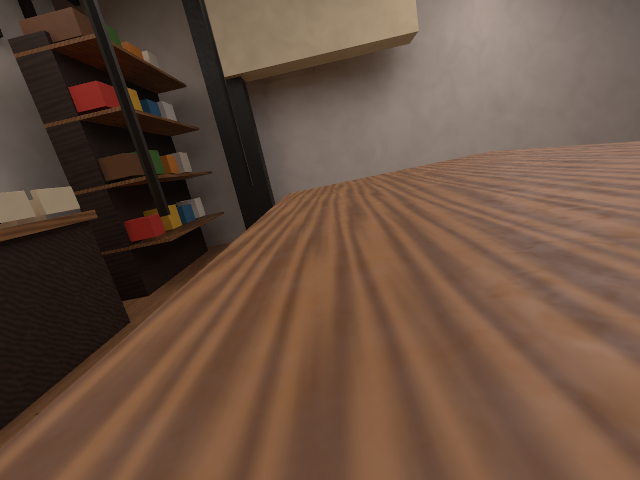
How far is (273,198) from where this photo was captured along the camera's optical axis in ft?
14.797

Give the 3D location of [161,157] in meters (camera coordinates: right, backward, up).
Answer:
(-1.974, -3.550, 1.027)

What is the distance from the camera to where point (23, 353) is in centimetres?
169.7

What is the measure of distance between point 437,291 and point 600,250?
176mm

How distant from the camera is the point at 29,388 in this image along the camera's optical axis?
169.2 cm

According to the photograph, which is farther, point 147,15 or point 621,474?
point 147,15

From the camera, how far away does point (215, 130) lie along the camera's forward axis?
15.037 feet

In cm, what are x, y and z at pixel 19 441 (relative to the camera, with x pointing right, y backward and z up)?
(-21.1, -20.0, -14.2)

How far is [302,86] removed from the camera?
14.464 ft

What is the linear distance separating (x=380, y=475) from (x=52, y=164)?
15.207ft

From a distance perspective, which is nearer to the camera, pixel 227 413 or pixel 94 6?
pixel 227 413

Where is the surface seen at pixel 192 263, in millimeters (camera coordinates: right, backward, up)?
(-1864, -4168, -344)

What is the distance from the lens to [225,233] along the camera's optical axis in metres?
5.026

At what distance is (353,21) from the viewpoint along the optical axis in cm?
362.2

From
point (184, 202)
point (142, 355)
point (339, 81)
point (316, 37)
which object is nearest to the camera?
point (142, 355)

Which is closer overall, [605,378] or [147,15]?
[605,378]

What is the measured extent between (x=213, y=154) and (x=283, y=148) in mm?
1157

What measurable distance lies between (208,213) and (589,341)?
5.224 meters

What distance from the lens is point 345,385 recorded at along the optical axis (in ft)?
0.618

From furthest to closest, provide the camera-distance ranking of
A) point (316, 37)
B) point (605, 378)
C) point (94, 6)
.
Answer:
point (316, 37) → point (94, 6) → point (605, 378)

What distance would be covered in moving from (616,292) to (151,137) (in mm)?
4575

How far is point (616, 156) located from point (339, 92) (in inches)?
166.81

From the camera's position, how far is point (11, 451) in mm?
193
